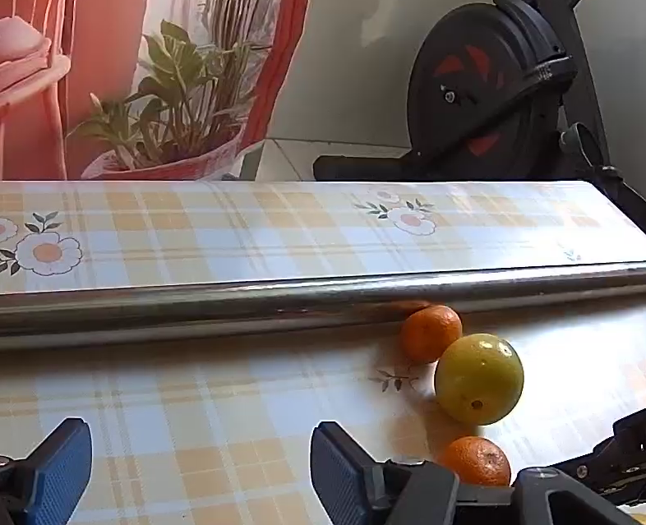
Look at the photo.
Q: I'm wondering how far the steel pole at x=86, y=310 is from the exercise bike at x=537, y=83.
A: 1074 mm.
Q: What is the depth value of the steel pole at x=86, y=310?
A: 263 mm.
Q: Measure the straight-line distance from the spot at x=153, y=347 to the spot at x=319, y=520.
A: 116 mm.
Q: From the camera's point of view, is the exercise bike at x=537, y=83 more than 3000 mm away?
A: Nope.
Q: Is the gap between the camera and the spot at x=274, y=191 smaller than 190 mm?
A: Nope.
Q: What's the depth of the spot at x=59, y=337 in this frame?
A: 258 mm.
